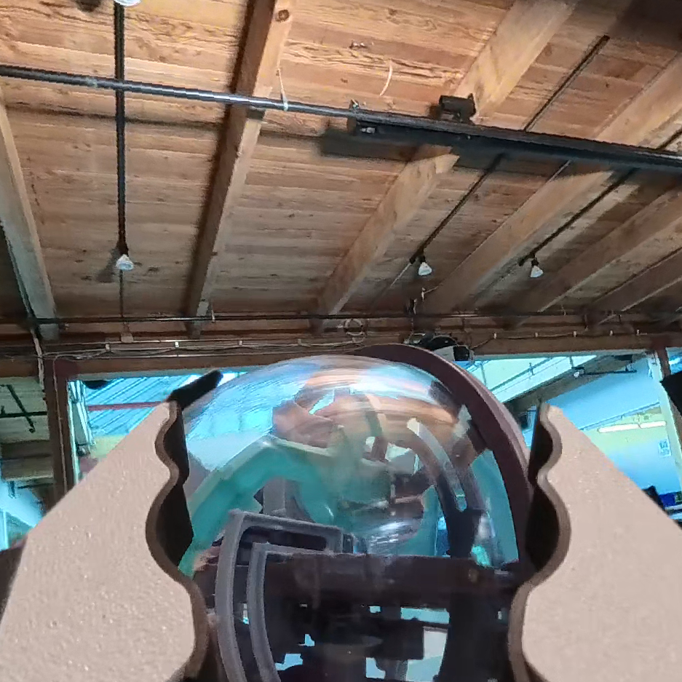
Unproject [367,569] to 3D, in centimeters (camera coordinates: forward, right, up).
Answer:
(12.7, 0.7, -5.5)

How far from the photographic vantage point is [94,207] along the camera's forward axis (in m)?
4.254

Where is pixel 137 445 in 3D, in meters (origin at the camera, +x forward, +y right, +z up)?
(0.110, -0.038, -0.022)

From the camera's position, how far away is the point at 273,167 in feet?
13.661

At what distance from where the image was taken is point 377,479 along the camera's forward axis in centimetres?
14.3

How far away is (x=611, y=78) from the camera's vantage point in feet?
12.746

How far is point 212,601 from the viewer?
12.8 cm

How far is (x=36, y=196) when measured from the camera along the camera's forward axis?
159.58 inches

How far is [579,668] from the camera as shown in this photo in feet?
0.205

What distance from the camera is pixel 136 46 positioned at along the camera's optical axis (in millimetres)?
3185

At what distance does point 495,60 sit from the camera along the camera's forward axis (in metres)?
3.436
